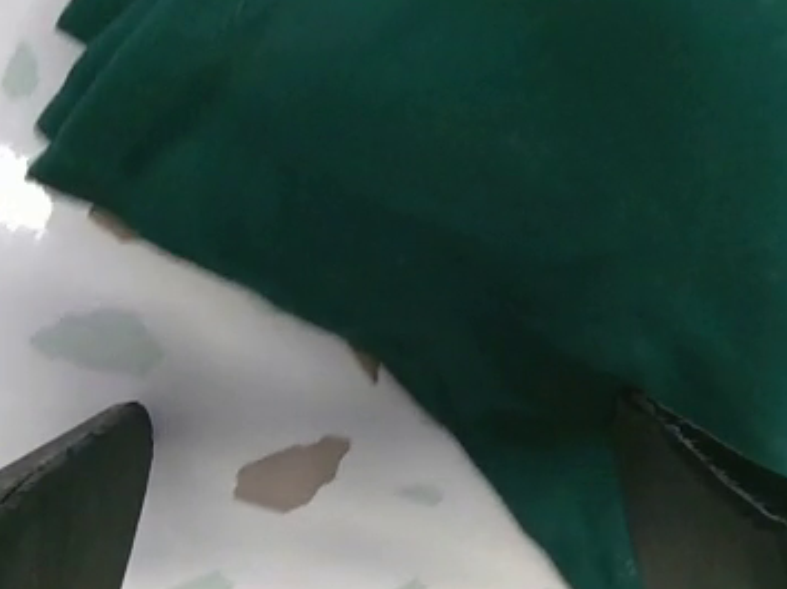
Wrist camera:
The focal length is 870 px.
Question: Please report the left/right offset of the green cloth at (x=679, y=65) from the gripper. (Unit: m)
Answer: 0.051 m right.

Question: What's the depth to the green cloth? (Unit: m)
Answer: 0.146 m.

